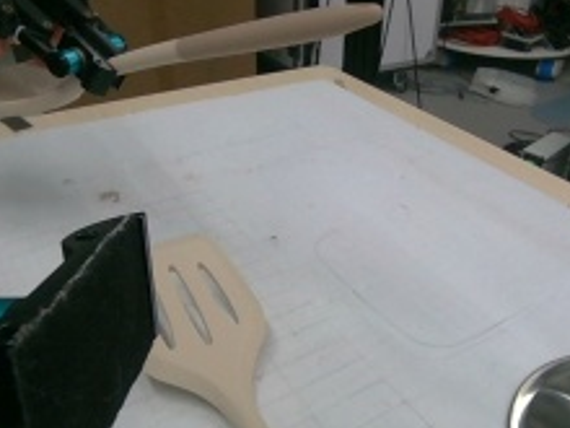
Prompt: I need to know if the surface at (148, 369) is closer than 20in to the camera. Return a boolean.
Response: true

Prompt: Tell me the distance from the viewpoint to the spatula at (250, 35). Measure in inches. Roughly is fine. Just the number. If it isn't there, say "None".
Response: 12

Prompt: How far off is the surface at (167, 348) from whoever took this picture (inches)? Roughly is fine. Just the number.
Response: 12

